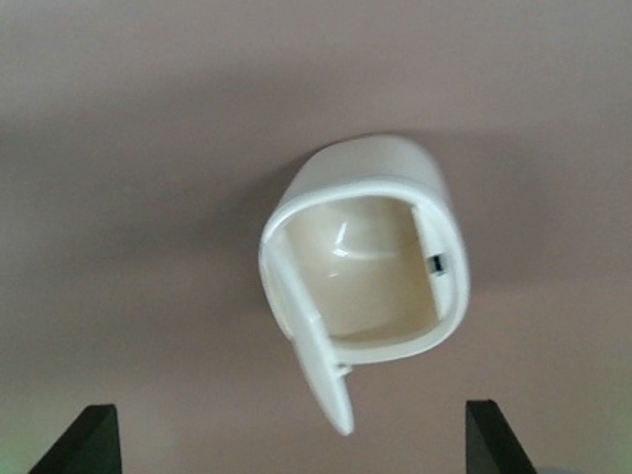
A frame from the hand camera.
Input: From the camera, how far is the spot at (x=479, y=32) in cm?
Output: That's 42.6 centimeters.
Input: Tell me how far it is between the spot at (x=84, y=6) and the spot at (x=237, y=350). Measure in cm.
Output: 34.2 centimeters or so.
Input: From the camera's point of view, how much farther is the spot at (x=76, y=81) than the lid at pixel (x=321, y=363) in cm? Write N/A for anything that's not in the picture.
Output: About 10.8 centimeters.
Input: Measure the can at pixel (x=366, y=269) to the spot at (x=442, y=386), straight line. Measure in cm. Write N/A for anything that's not in the picture.
Output: 16.4 centimeters or so.
